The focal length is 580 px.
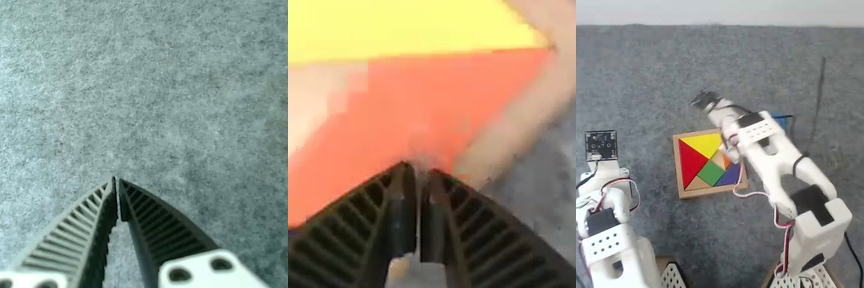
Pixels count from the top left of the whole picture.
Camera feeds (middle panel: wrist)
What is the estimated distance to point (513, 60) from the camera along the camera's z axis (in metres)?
0.119

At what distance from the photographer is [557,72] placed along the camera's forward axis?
0.397 ft

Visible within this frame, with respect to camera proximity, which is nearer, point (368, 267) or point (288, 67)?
point (368, 267)

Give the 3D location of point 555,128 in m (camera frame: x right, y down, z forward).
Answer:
(0.029, -0.004, 0.134)

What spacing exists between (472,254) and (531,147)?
0.041 meters

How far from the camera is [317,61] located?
0.384 ft

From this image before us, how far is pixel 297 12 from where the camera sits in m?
0.113

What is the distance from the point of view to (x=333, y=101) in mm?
128

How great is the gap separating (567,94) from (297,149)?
0.197 ft

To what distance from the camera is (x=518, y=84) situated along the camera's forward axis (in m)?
0.121

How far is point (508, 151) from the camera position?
12.6cm

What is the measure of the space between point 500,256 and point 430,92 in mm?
39

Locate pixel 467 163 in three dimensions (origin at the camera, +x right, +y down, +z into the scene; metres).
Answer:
(0.008, 0.004, 0.127)

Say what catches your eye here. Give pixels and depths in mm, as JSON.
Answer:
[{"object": "tray", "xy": [572, 40], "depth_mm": 119}]

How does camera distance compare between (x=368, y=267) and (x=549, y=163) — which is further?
(x=549, y=163)

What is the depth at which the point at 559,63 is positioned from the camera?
4.74 inches
